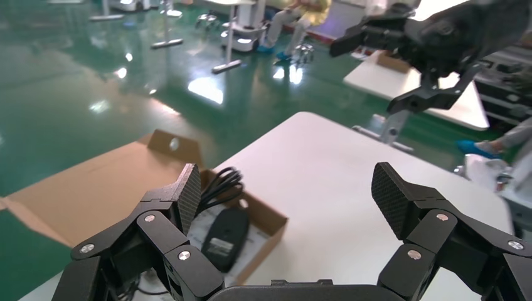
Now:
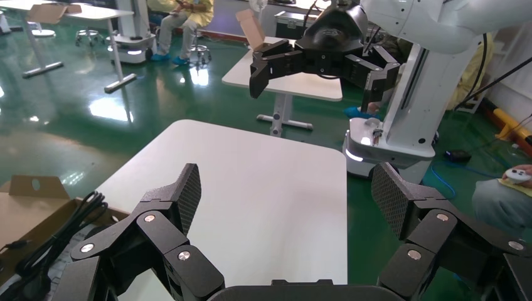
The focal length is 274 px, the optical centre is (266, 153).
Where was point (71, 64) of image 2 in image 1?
[188, 43]
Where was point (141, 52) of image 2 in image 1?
[250, 42]
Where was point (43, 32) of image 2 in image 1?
[172, 12]
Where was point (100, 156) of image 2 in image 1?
[197, 130]
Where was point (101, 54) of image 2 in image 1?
[213, 38]
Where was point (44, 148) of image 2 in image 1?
[153, 111]
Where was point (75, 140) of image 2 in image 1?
[179, 111]
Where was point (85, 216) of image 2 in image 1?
[217, 194]
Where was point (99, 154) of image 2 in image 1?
[196, 128]
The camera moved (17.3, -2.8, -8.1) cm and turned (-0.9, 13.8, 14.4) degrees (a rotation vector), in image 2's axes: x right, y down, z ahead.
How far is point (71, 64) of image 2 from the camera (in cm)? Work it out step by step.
Same point in image 1: (188, 43)
Lens distortion: small
Corrected for the turn = (188, 43) rotated by (0.9, -13.8, -14.4) degrees = (79, 59)
Shift in x = 79 - 71 = 8 px, too small to triangulate
Depth ~ 350.8 cm
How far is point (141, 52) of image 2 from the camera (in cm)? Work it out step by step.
Same point in image 1: (250, 42)
Lens distortion: small
Corrected for the turn = (250, 42) rotated by (0.9, -13.8, -14.4) degrees = (152, 47)
Shift in x = 152 - 141 = 11 px
Pixels from centre = 152 - 266 = -114 px
Depth = (focal length * move right - pixels from centre * move ahead) / shift = (274 * 17.3 - (-114) * (-8.1)) / 11 = (4740.2 - 923.4) / 11 = 3816.8 / 11 = 347.0 cm
